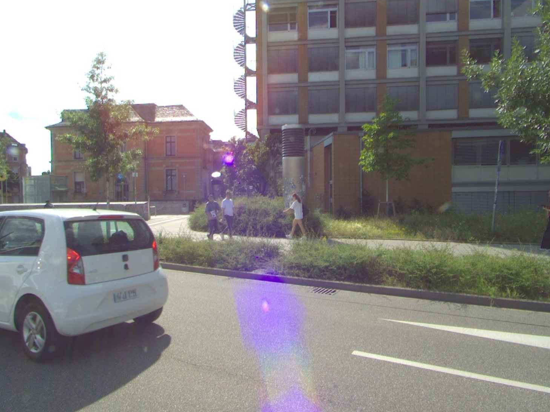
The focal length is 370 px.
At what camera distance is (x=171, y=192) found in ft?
151

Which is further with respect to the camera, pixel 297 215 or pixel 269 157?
pixel 269 157

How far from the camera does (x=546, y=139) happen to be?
21.5ft

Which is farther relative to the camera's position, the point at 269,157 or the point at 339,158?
the point at 269,157

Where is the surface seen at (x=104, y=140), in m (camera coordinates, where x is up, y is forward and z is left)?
(2.03, 11.55, 5.51)

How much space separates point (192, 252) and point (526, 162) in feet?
65.7

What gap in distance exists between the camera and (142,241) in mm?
4372

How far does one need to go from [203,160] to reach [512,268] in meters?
44.3

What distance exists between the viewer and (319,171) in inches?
1024

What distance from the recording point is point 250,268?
8.41 metres

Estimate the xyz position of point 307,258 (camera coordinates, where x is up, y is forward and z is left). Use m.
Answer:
(-1.06, 7.86, -0.66)

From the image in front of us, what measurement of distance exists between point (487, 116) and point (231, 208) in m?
28.9

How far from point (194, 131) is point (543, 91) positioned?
4297cm

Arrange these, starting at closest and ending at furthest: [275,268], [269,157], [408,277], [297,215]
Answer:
[408,277], [275,268], [297,215], [269,157]

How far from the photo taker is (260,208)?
619 inches

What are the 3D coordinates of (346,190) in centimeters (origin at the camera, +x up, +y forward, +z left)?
(87, 2171, -408)

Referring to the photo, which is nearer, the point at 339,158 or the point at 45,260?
the point at 45,260

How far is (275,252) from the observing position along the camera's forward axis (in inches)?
373

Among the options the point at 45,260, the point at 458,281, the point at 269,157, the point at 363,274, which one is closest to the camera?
the point at 45,260

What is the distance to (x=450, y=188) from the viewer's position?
69.8ft

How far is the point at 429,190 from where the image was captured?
21347 mm

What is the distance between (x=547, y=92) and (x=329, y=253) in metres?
4.42

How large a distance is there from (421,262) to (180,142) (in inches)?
1673
